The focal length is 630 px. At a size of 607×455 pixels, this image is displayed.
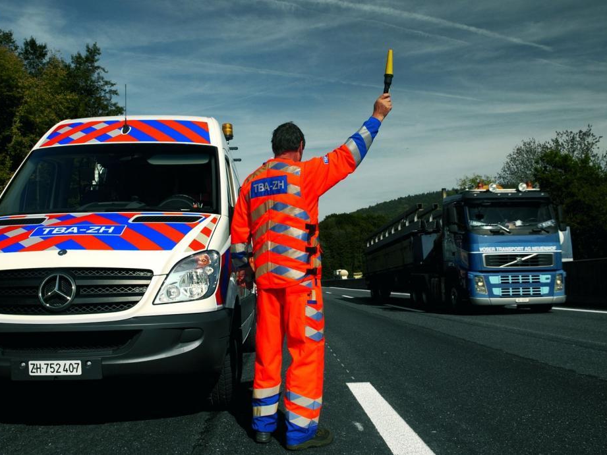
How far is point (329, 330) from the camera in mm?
11113

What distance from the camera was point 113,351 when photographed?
3.97 meters

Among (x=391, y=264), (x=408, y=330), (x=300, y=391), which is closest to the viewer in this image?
(x=300, y=391)

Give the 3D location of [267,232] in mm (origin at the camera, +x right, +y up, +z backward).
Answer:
(-218, -32, -3885)

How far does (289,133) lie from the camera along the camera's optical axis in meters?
4.05

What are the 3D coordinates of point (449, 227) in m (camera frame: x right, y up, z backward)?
(3.49, 0.00, -15.25)

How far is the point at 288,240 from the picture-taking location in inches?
151

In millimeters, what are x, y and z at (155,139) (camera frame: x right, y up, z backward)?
(-1368, 818, -5864)

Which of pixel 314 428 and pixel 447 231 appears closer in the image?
pixel 314 428

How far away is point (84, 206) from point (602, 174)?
5717 cm

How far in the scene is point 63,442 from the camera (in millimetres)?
3832

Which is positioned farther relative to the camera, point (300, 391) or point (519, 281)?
point (519, 281)

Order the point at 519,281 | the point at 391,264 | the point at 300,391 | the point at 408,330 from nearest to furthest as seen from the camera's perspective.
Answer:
the point at 300,391 → the point at 408,330 → the point at 519,281 → the point at 391,264

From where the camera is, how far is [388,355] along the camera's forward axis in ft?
25.6

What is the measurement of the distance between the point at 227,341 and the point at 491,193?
11.8 m

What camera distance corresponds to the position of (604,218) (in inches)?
2012

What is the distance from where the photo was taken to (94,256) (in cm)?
408

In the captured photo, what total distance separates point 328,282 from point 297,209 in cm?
6269

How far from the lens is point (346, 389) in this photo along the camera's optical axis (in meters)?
5.51

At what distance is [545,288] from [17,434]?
41.4ft

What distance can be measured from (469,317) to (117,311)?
1138 centimetres

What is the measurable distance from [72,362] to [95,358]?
0.15 metres

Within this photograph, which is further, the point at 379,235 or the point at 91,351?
the point at 379,235
